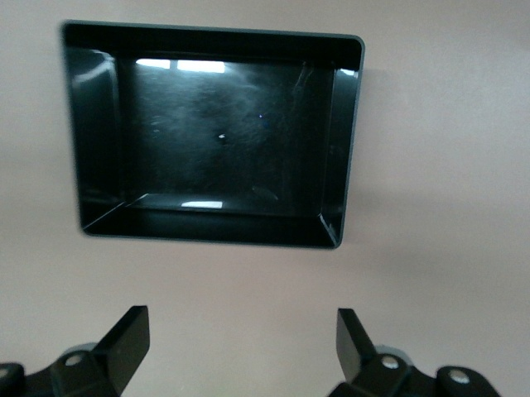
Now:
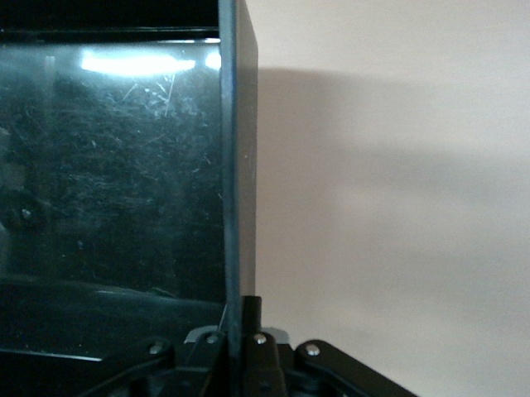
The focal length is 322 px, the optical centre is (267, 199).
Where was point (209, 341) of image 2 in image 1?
on the gripper
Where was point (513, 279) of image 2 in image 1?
[356, 164]
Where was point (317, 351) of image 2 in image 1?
on the gripper
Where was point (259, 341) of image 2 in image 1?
on the gripper
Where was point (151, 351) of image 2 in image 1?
on the gripper
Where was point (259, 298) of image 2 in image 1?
on the gripper
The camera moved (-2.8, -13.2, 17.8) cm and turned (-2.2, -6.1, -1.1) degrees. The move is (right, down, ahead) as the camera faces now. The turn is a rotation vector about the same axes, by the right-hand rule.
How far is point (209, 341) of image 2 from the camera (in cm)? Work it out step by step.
Same point in image 1: it moves with the camera, so can't triangulate
Depth ≈ 11.6 cm
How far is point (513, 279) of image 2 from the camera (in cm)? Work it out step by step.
Same point in image 1: (356, 164)
Lens distortion: small
Corrected for the turn = (356, 164) rotated by (2.2, 6.1, 1.1) degrees = (396, 152)
Parallax in y = 152 − 279 = -127 px
Pixels from centre = 152 − 199 = -47 px
Depth = (focal length × move down − pixels from centre × move ahead) ÷ parallax = (322 × (-13.2) − (-47) × 17.8) ÷ (-127) = (-4250.4 − (-836.6)) ÷ (-127) = -3413.8 ÷ (-127) = 26.9 cm
